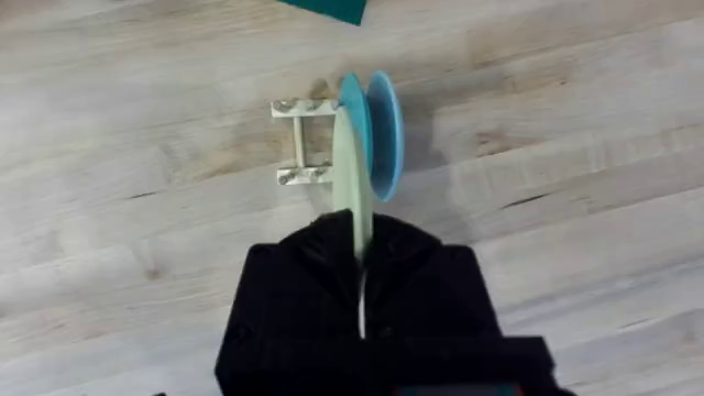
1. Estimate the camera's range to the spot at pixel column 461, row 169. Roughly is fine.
Approximately 17 in
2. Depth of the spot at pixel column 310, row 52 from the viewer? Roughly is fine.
Approximately 16 in
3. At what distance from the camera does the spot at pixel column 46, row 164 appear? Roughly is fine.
Approximately 16 in
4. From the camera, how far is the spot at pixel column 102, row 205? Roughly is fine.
Approximately 16 in
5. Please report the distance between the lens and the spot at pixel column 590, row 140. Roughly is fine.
Approximately 17 in
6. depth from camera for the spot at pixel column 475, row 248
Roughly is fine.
Approximately 17 in
